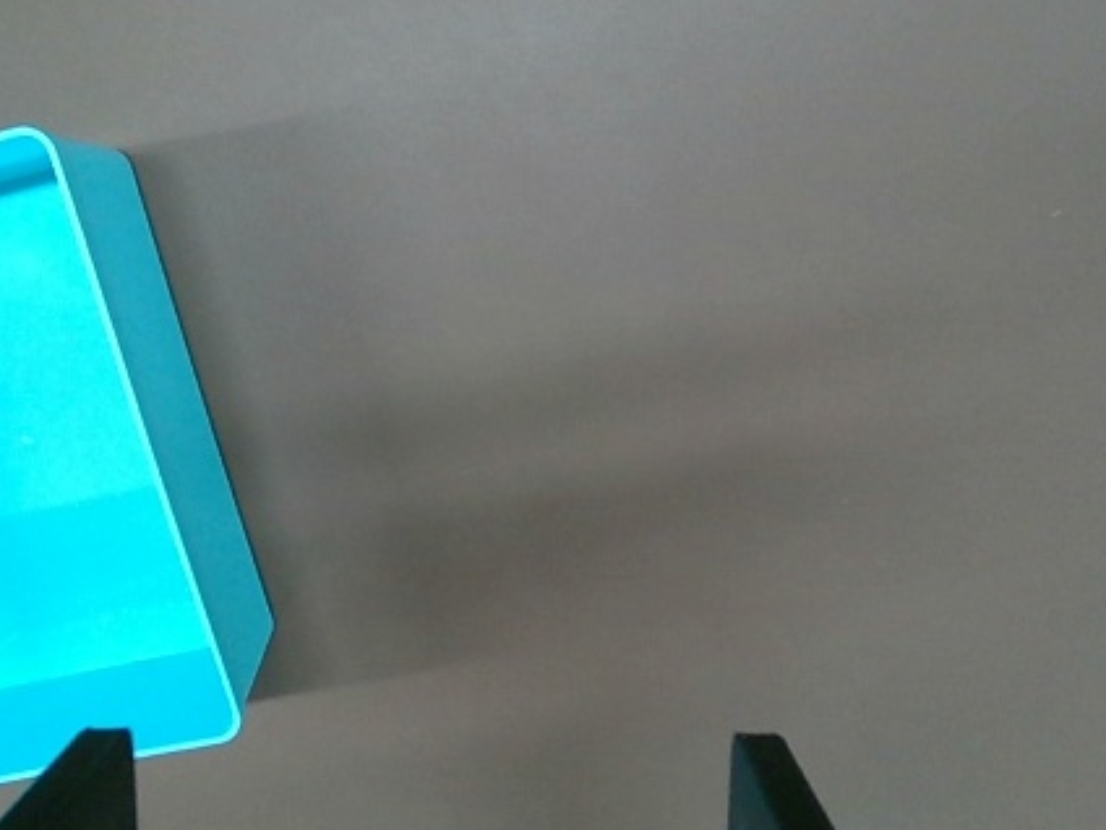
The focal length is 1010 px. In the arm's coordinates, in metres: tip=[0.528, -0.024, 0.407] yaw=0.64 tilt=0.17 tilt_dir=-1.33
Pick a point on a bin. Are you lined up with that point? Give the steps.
Bin: pixel (170, 390)
Going straight down, the gripper lands at: (532, 305)
Gap right in the picture ≈ -0.192 m
Gap up in the picture ≈ -0.037 m
Picture right, in the arm's axes = (cos(yaw), sin(yaw)) = (cos(0.64), sin(0.64)) = (0.802, 0.597)
Picture up, in the arm's axes = (-sin(yaw), cos(yaw)) = (-0.597, 0.802)
Move = gap right × picture right + gap up × picture up = -0.192 × (0.802, 0.597) + (-0.037) × (-0.597, 0.802) = (-0.132, -0.144) m
Target = tip + move = (0.528, -0.024) + (-0.132, -0.144) = (0.396, -0.168) m
Distance to move = √((-0.132)² + (-0.144)²) = 0.195 m
Lined up (within 0.02 m)? 0.195 ≥ 0.02, so no
